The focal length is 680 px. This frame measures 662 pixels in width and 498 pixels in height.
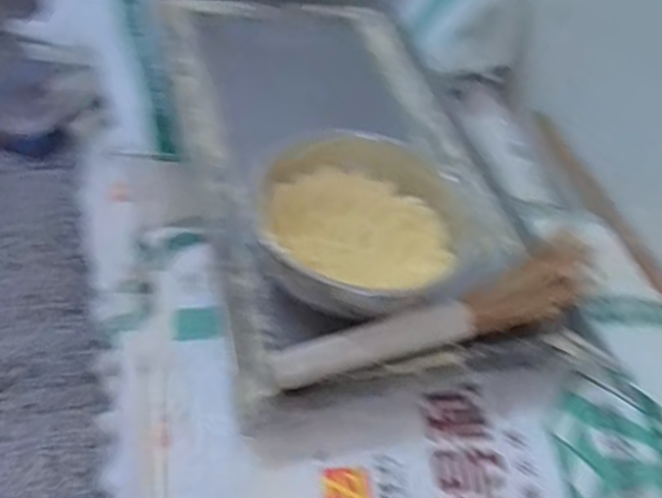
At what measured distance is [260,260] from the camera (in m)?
0.780

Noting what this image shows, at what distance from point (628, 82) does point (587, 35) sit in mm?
99

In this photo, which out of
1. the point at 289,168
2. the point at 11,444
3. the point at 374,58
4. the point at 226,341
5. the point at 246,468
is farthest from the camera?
the point at 11,444

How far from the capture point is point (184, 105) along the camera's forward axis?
95.5cm

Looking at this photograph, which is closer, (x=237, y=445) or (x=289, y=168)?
(x=237, y=445)

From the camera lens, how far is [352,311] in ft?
2.356

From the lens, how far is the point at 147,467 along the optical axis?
30.30 inches

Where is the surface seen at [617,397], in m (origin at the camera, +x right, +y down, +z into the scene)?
(0.311, 0.161, 0.732)

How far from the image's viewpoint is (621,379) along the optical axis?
74.1 cm

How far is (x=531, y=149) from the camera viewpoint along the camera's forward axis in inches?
44.03

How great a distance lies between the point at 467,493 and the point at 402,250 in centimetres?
31.1

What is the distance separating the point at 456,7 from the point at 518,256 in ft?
1.685

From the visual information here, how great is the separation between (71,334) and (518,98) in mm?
1254

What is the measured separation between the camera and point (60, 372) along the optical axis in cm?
167.1

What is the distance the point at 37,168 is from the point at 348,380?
1.802m

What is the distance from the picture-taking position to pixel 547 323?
770mm

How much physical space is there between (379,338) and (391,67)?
1.786ft

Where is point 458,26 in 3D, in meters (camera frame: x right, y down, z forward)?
(0.212, -0.368, 1.121)

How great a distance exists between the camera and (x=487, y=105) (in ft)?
3.702

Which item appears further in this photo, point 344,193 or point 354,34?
point 354,34

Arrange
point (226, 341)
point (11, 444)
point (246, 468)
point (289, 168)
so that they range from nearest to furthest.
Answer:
point (246, 468)
point (226, 341)
point (289, 168)
point (11, 444)

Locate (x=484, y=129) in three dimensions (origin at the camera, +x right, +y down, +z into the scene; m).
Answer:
(0.249, -0.193, 1.096)

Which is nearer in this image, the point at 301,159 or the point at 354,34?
the point at 301,159
